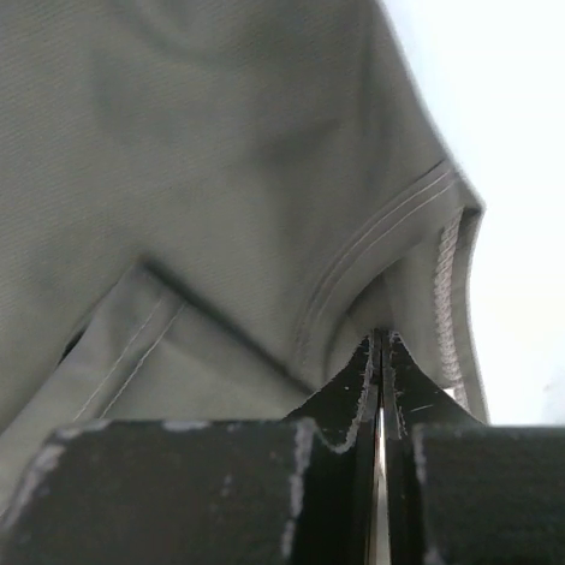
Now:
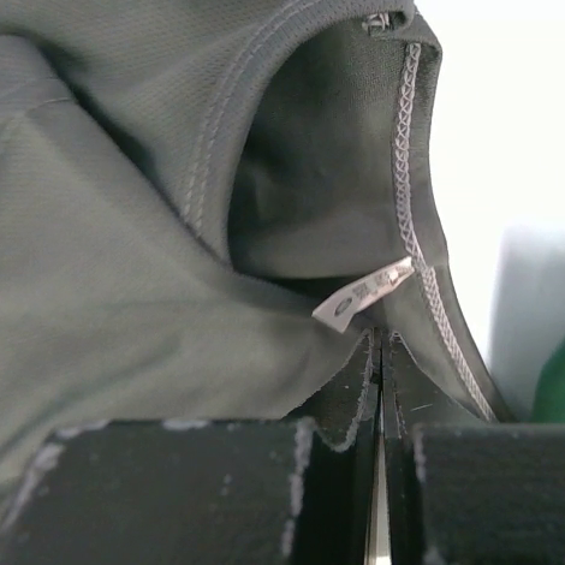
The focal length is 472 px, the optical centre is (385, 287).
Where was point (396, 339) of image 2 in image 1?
on the gripper
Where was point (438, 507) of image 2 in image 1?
on the gripper
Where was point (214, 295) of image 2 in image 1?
hidden
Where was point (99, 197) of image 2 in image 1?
hidden
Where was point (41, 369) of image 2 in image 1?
hidden
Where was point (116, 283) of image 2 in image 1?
hidden
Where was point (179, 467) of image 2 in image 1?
on the gripper
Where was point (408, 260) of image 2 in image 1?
hidden
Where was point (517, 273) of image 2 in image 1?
hidden
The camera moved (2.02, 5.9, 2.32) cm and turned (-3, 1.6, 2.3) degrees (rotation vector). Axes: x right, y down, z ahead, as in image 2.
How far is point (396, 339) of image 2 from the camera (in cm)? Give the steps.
Same point in image 1: it moves with the camera, so can't triangulate
Depth ≈ 13.5 cm
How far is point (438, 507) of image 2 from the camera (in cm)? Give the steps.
Same point in image 1: it moves with the camera, so can't triangulate
Depth ≈ 3.2 cm
